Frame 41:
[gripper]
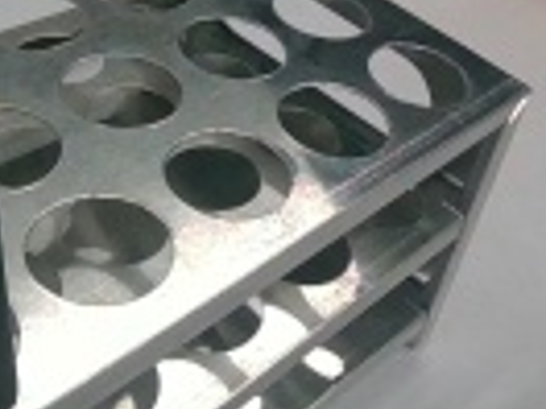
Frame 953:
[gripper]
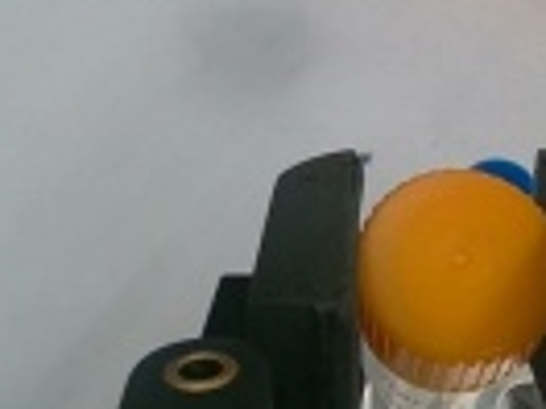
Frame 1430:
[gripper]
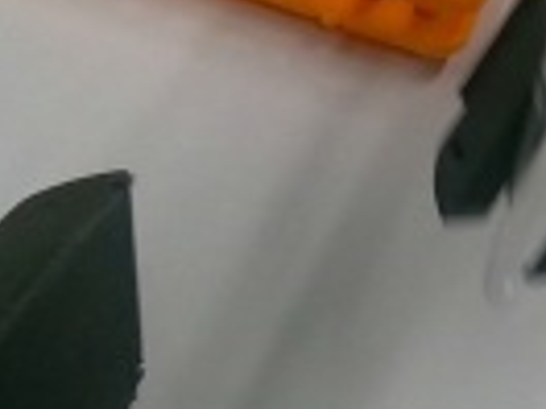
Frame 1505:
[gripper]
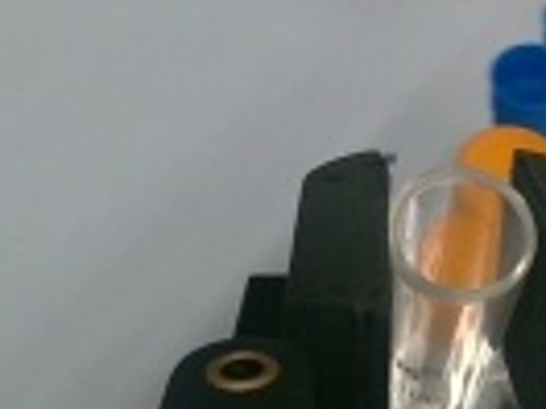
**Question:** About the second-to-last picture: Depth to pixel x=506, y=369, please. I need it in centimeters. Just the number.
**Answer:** 28.4

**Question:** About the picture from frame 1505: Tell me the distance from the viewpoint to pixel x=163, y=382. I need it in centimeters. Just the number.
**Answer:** 27.9

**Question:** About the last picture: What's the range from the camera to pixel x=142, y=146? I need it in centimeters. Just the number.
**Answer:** 32.1

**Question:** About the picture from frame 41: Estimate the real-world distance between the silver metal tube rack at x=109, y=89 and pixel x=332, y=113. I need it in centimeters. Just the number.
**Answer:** 3.6

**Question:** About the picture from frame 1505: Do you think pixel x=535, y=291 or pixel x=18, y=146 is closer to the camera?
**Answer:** pixel x=535, y=291

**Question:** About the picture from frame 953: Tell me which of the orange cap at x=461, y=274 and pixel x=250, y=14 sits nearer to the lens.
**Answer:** orange cap at x=461, y=274

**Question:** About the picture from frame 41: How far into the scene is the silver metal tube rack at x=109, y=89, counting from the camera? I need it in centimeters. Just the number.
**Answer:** 14.7

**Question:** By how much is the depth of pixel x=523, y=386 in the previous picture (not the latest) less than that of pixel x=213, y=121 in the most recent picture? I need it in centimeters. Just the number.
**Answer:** 4.5

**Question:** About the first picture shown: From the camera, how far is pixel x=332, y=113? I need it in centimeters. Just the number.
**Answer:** 14.9

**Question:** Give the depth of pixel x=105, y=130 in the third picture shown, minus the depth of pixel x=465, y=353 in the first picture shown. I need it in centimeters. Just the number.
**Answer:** 11.9

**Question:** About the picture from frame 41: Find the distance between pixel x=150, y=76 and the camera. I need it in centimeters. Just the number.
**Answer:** 14.8

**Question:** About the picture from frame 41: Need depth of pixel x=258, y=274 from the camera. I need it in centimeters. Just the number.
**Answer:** 12.3

